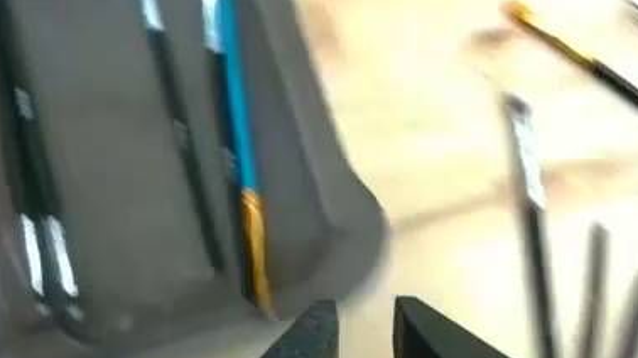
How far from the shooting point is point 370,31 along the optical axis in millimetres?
246

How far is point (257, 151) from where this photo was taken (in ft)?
0.760

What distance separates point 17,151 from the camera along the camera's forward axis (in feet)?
0.741

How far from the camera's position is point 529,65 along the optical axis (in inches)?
9.52

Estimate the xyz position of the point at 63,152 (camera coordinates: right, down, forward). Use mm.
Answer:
(-108, -11, 230)

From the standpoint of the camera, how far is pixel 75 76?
0.236 metres

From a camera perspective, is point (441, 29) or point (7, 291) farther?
point (441, 29)

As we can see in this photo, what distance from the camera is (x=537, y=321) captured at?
0.726 feet

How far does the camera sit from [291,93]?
23.8cm

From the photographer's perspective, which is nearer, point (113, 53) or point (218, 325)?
point (218, 325)

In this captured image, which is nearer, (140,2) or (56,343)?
(56,343)

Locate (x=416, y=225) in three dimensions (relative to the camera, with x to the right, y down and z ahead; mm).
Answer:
(40, 19, 226)

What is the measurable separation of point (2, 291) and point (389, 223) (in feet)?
0.523

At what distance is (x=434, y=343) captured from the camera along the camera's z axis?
0.266 ft

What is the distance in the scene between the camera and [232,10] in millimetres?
242

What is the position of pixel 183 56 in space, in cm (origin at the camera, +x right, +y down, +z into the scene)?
(-5.9, -5.2, 23.9)

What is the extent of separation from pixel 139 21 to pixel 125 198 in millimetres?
78

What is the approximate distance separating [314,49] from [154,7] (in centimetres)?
7.2

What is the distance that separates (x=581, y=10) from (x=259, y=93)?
0.490 feet

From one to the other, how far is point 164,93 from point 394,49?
0.101m
